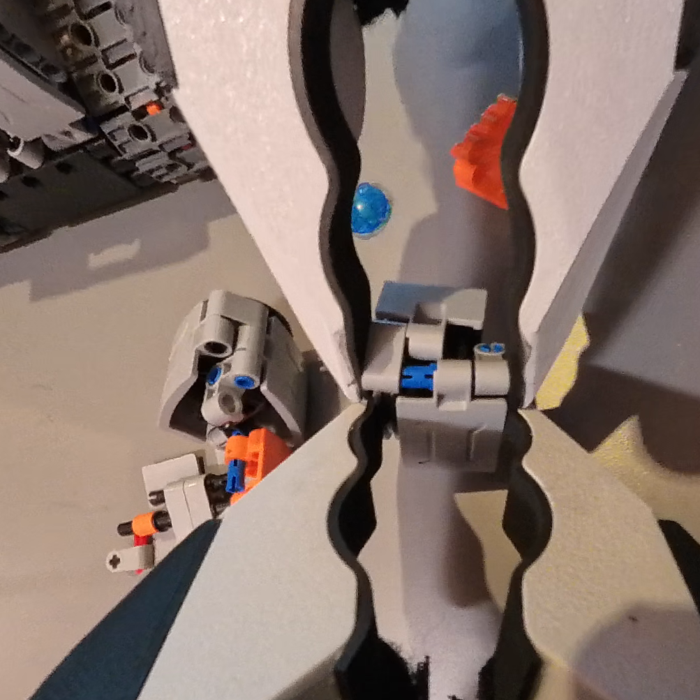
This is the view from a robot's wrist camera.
Operator: depth from camera for the spot at pixel (426, 236)
Robot: 18.6cm
Operator: Tell me if the spot at pixel (332, 451) is beyond 6.7cm from the camera. Return a boolean.
Robot: true
Operator: Give the depth of the spot at pixel (329, 488) relative to the camera.
Robot: 9.7cm
